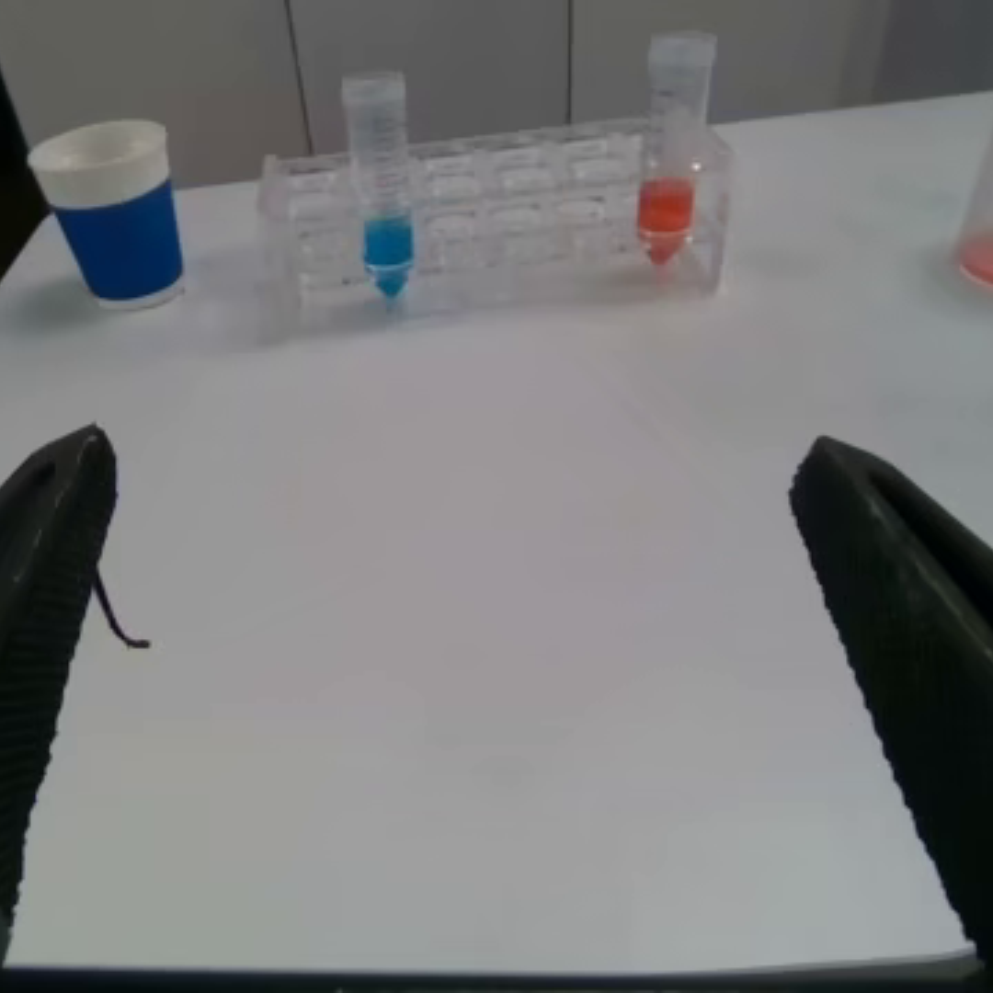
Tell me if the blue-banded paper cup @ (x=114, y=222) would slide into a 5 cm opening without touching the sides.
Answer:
No.
